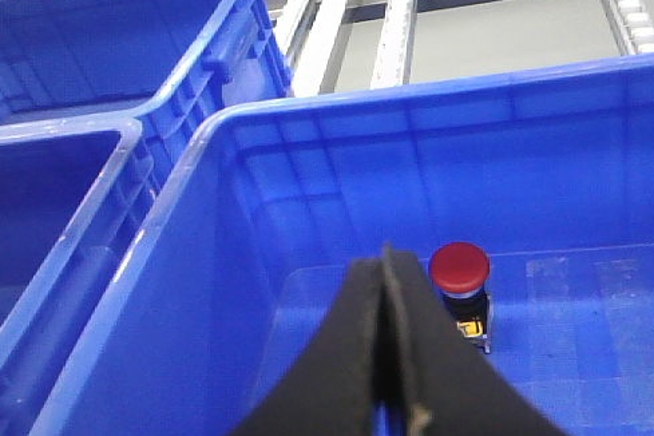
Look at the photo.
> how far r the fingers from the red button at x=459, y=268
Around 314 millimeters to the red button at x=459, y=268.
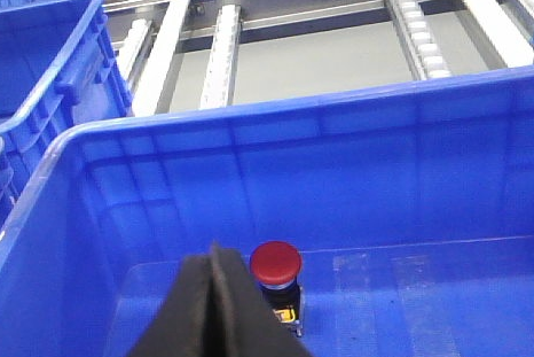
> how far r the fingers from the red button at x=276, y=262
Around 314 millimeters to the red button at x=276, y=262.
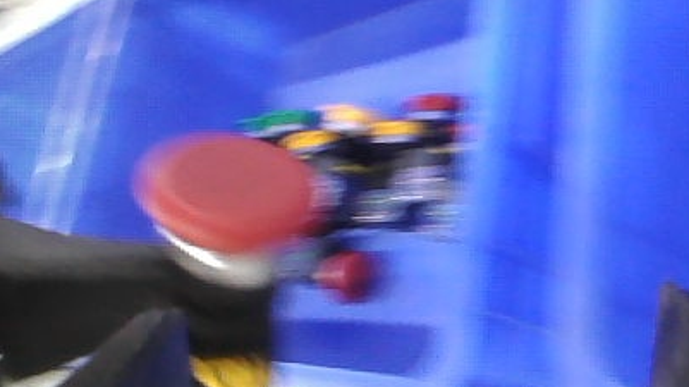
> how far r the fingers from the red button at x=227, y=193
Around 74 millimeters to the red button at x=227, y=193.
